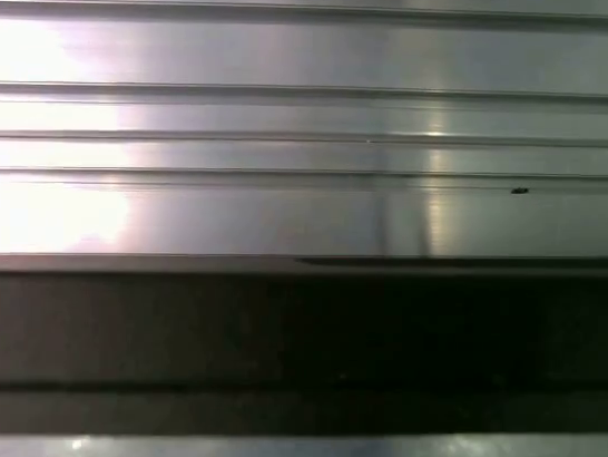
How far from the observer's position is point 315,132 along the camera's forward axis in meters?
0.218

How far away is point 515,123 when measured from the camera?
0.733 feet

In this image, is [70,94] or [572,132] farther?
[572,132]

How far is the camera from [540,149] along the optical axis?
227mm

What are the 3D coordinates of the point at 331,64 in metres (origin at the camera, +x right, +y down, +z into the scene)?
(0.013, -0.079, 0.212)

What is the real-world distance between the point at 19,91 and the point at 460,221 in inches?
8.82

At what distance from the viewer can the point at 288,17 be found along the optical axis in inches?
8.26

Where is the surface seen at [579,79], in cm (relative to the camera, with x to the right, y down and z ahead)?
(13.7, -7.4, 22.2)

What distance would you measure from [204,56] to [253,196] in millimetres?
70

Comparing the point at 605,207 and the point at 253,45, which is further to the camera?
the point at 605,207

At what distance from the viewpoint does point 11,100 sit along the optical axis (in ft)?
0.671

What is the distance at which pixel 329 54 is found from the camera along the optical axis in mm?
212

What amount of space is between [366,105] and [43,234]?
0.559 ft

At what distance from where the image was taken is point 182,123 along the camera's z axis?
0.212 m

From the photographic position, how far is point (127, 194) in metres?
0.215

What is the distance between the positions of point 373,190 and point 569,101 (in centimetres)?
10.8

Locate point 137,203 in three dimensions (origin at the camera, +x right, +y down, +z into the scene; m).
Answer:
(-0.082, -0.012, 0.216)

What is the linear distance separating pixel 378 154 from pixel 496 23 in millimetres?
85

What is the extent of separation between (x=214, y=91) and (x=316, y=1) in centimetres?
6.5

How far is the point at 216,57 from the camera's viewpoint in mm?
208
